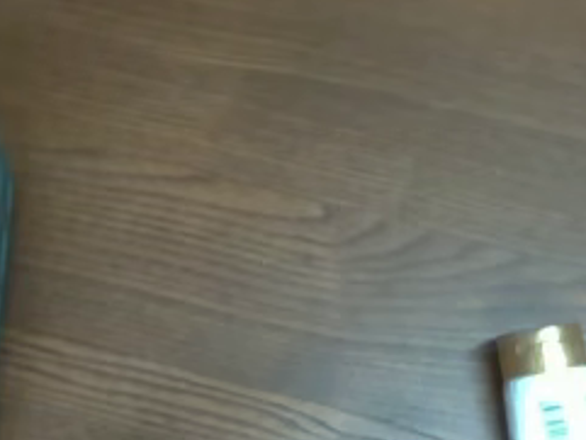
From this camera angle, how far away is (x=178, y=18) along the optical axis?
0.556 metres

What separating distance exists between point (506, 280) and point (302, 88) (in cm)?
18.5

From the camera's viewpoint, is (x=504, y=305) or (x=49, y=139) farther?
(x=49, y=139)

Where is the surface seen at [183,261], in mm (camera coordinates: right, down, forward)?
(-67, 26, 493)

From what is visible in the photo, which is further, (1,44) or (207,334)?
(1,44)

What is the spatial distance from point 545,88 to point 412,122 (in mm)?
98

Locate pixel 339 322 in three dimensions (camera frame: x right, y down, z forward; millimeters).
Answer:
(29, 62, 479)

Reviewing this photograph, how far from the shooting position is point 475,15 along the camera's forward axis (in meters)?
0.558

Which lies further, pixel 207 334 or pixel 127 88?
pixel 127 88

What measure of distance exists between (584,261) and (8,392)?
360 millimetres

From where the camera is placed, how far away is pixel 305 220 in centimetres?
50.2

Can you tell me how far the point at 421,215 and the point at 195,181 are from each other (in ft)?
0.479

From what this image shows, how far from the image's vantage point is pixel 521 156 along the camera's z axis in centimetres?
51.8

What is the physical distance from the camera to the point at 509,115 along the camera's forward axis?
529mm

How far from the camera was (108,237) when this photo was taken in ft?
1.635

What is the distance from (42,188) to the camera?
51.0cm

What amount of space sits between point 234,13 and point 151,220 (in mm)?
160

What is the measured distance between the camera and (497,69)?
542 mm

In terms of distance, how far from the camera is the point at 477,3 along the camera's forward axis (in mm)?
561

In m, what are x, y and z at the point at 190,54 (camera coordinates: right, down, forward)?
(-0.068, -0.111, 0.545)

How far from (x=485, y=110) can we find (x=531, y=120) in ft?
0.104
